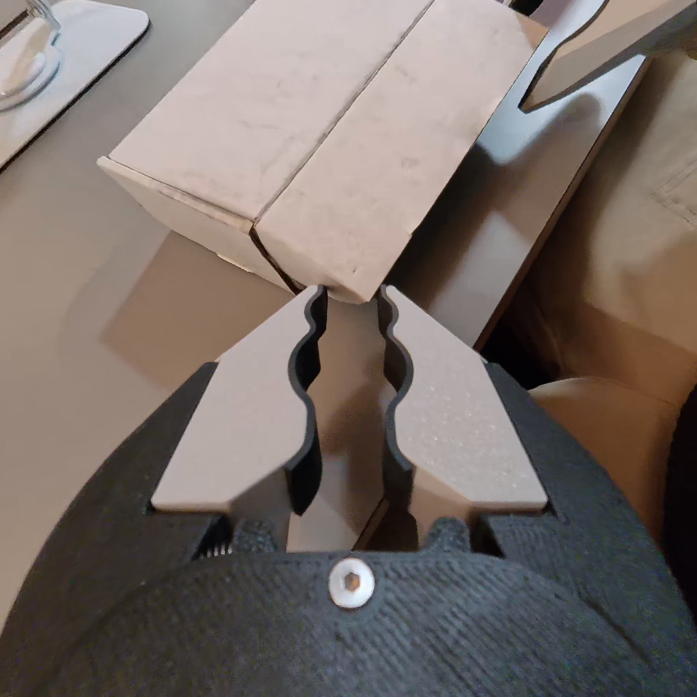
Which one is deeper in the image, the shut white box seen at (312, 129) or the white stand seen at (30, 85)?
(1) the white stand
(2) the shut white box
(1) the white stand
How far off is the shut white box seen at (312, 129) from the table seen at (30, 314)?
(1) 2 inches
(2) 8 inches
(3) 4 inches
(2) 8 inches
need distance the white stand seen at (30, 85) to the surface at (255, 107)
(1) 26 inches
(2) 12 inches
(2) 12 inches
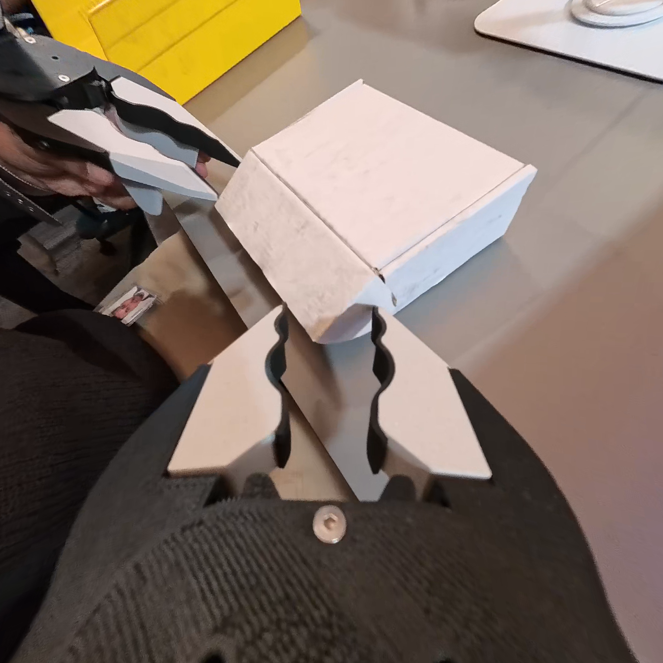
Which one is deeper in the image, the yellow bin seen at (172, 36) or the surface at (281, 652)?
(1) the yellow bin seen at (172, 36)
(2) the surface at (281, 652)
(1) the yellow bin seen at (172, 36)
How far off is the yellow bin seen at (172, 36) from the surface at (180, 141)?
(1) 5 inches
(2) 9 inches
(2) 9 inches
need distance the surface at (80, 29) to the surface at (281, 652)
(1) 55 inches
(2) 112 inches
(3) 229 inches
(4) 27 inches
(4) 27 inches
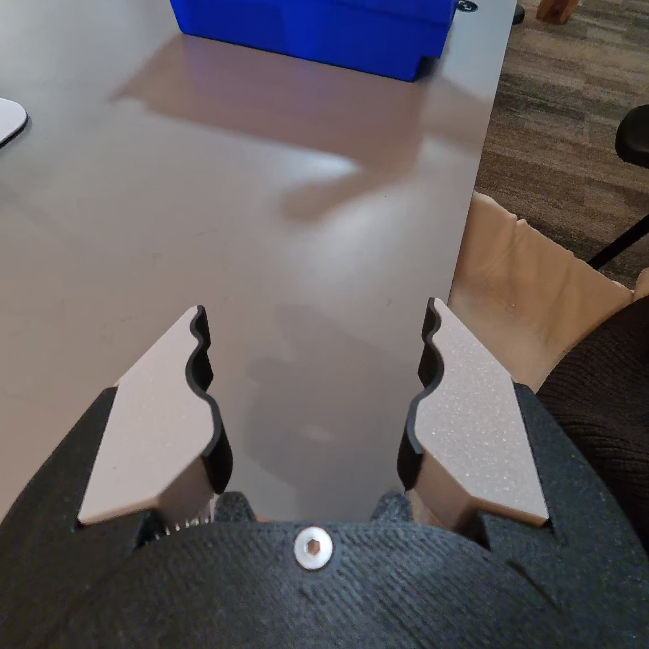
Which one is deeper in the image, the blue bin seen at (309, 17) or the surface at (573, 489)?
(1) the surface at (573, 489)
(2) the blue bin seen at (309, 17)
(2) the blue bin seen at (309, 17)
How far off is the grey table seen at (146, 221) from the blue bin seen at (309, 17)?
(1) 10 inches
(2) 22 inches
(1) 10 inches
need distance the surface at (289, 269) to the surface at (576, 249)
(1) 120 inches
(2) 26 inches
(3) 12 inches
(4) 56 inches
(4) 56 inches
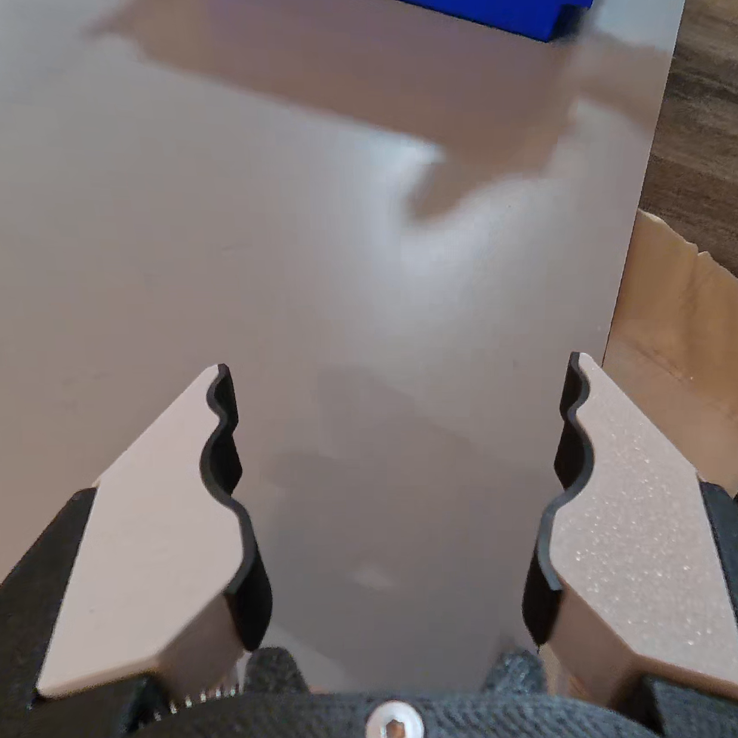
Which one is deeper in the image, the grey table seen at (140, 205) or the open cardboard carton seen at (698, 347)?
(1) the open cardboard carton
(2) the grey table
(1) the open cardboard carton
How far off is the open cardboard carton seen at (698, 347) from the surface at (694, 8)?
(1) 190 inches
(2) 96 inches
(2) 96 inches
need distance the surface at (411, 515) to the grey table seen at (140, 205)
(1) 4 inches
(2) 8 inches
(2) 8 inches
